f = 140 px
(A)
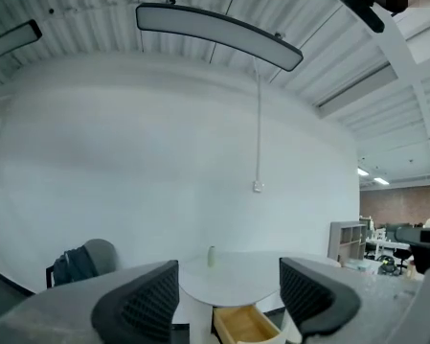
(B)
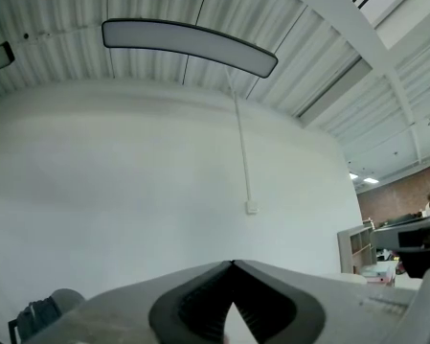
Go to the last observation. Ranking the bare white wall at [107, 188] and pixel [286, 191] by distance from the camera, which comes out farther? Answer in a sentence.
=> That's pixel [286, 191].
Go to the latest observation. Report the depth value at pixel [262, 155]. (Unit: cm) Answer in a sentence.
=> I'd estimate 125.0 cm.
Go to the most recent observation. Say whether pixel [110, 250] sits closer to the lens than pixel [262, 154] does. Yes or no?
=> yes
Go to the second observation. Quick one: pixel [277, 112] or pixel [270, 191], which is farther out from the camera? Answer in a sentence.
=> Pixel [277, 112] is deeper.
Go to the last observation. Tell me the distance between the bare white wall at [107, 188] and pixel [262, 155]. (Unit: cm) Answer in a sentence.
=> I get 120.2 cm.
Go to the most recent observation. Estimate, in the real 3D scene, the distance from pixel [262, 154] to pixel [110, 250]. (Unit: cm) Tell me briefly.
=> About 132.7 cm, straight-line.
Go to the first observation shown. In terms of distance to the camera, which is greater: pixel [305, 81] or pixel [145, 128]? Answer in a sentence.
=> The farther one is pixel [305, 81].
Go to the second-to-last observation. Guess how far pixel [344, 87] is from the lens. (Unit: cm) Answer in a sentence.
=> Its depth is about 119.6 cm.
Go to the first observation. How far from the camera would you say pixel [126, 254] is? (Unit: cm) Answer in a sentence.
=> That's 86.8 cm.
